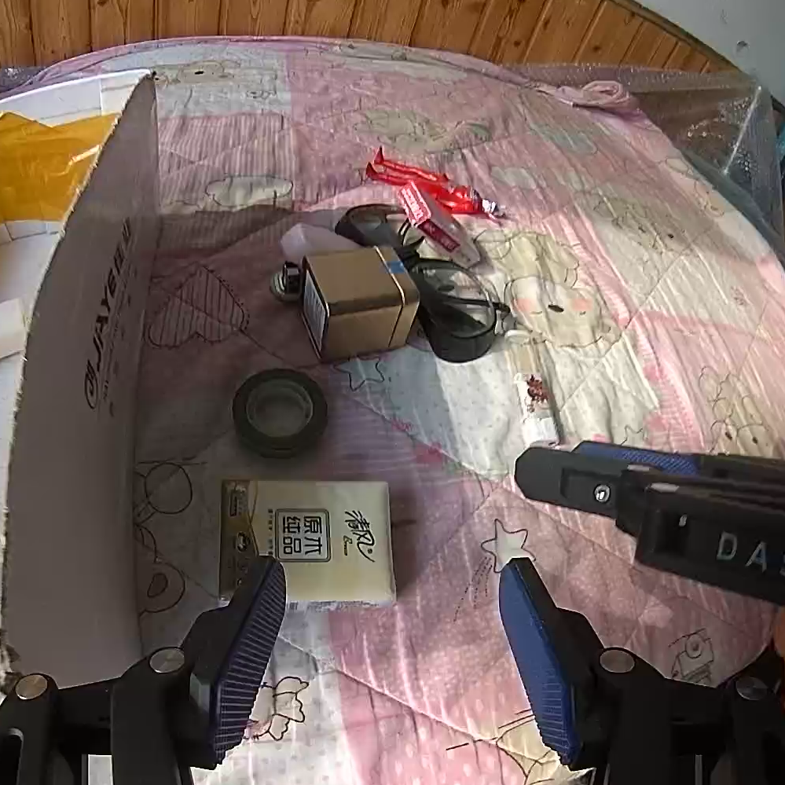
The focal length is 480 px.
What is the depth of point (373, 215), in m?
0.33
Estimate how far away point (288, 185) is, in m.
0.34
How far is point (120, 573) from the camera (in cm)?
17.0
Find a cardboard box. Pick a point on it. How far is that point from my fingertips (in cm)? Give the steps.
Where the fingertips would meet: at (390, 567), depth ≈ 13.1 cm
Cardboard box: at (358, 300), depth ≈ 23.7 cm
Ahead = object depth − fingertip depth = 23.7 − 13.1 = 10.6 cm
Right of the fingertips ≈ -1.6 cm
Down from the fingertips ≈ -10.6 cm
Straight-line distance = √(ahead² + right² + down²) = √(10.6² + (-1.6)² + (-10.6)²) = 15.1 cm
